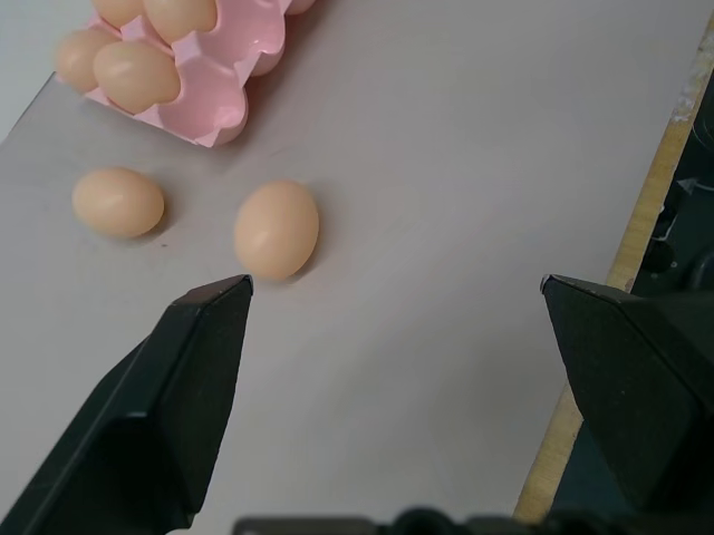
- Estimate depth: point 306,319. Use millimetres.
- 217mm
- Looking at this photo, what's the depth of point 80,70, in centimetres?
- 25.5cm
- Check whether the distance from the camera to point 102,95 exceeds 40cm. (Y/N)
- N
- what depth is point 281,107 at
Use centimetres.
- 25.9cm
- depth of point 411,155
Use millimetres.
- 227mm
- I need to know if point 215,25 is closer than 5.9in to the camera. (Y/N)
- N
